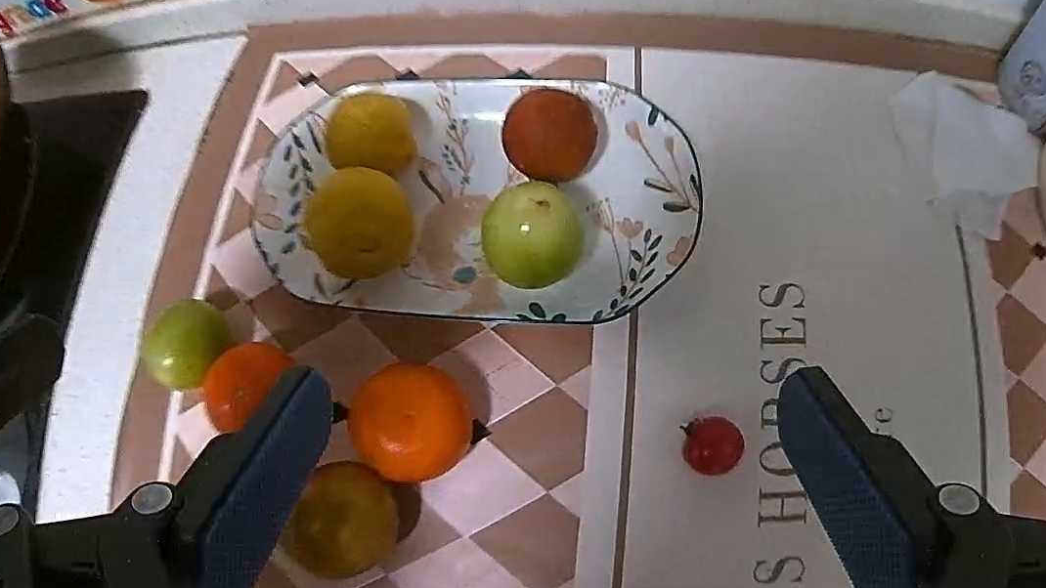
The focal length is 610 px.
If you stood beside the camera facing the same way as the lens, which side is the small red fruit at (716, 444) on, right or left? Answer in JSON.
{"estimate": "right"}
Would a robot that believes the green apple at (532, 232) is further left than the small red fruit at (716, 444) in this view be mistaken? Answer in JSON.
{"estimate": "no"}
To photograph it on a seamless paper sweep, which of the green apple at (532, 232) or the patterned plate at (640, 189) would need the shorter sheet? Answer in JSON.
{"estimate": "the green apple"}
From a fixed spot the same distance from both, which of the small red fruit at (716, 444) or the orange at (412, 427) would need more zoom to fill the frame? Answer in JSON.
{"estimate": "the small red fruit"}
